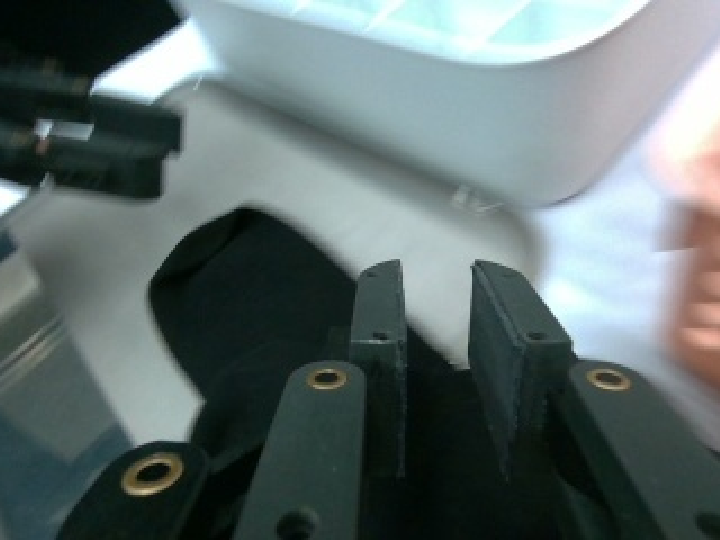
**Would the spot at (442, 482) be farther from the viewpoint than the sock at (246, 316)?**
no

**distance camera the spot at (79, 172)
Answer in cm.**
19.5 cm

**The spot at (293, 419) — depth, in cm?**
6.1 cm

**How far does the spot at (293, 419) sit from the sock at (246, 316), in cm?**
16.4 cm

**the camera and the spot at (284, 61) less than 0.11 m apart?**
no

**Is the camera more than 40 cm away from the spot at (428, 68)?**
no

